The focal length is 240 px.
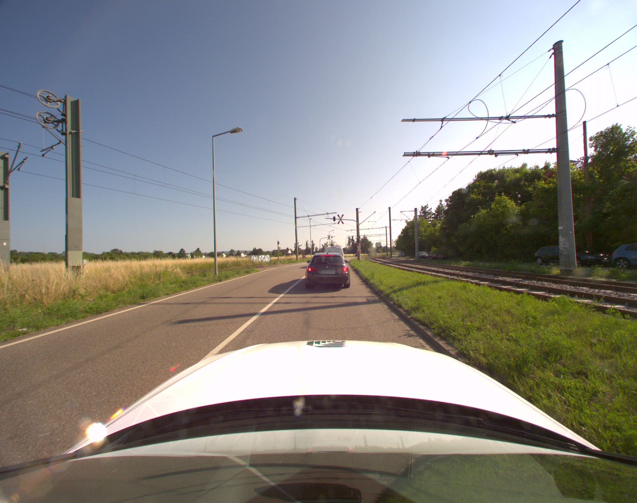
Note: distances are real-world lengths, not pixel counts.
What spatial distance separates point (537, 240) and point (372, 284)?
68.9ft

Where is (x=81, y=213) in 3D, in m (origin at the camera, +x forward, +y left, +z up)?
(9.00, 9.12, 1.37)

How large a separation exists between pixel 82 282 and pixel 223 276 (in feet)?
18.7

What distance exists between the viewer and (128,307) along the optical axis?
6.75m

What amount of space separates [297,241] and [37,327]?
35.4 m

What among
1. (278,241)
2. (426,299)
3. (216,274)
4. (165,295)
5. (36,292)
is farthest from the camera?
(278,241)

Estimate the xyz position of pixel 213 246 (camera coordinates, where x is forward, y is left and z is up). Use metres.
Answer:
(13.51, 6.18, 0.19)

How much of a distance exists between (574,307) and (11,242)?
2342 centimetres

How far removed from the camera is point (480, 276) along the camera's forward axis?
39.2 feet

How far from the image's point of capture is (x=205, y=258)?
25395mm

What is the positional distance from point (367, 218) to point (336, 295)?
26.6m

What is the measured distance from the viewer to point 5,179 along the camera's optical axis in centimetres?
1313

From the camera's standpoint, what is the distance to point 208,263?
2360 centimetres

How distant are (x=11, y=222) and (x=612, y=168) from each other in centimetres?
3776

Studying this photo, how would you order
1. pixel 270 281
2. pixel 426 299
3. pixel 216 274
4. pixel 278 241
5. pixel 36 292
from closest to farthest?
pixel 426 299 < pixel 36 292 < pixel 270 281 < pixel 216 274 < pixel 278 241

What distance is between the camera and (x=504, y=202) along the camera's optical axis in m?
25.7

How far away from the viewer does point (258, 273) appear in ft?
54.8

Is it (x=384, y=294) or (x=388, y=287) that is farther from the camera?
(x=388, y=287)

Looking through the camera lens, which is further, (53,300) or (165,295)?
(165,295)

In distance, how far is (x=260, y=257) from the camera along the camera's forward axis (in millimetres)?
33489

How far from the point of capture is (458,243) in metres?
33.4

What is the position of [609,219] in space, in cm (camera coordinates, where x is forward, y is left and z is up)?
(1519, -1824, 194)

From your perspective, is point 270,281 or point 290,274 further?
point 290,274
